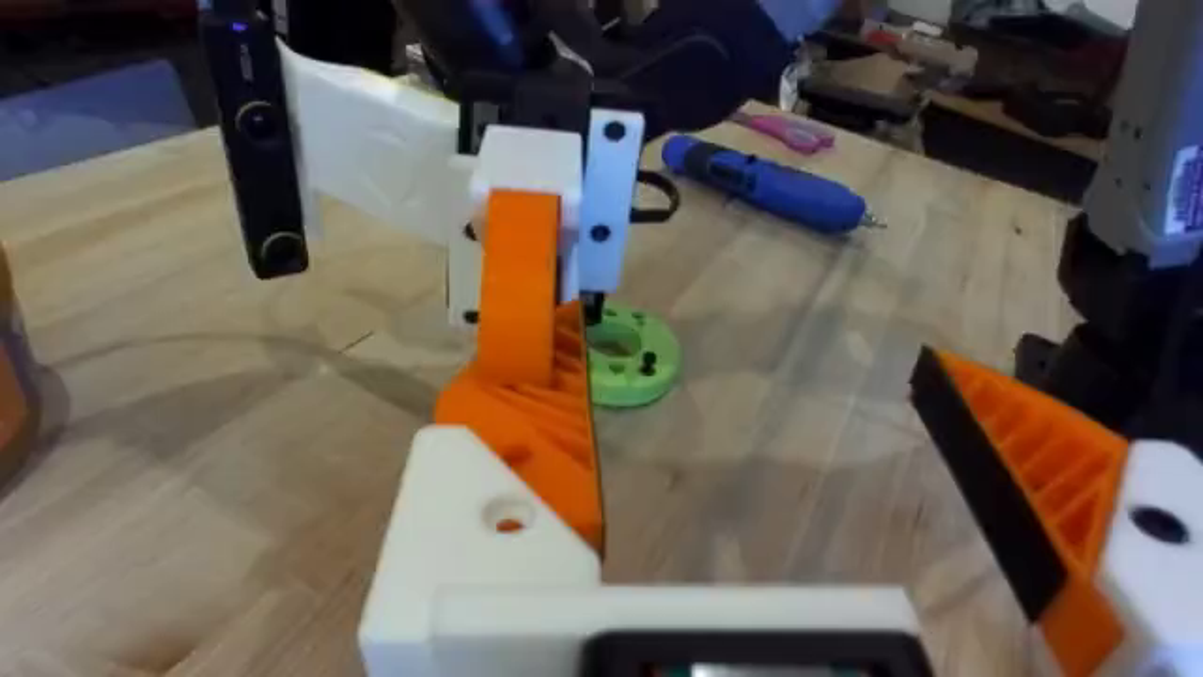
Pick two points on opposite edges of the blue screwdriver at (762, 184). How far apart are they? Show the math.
True span ≈ 23.4 cm
Edge pixels: (662, 151), (881, 225)
Span in the image = √((881 - 662)² + (225 - 151)²) = 231 px
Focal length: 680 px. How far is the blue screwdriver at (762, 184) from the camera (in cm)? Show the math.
Distance from the camera = focal length · true span / span in the image = 680 · 23.4 / 231 = 68.9 cm
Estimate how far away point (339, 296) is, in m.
0.46
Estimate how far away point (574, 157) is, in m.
0.22
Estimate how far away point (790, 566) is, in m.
0.34
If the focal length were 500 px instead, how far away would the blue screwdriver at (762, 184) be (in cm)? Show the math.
Distance from the camera = focal length · true span / span in the image = 500 · 23.4 / 231 = 50.6 cm
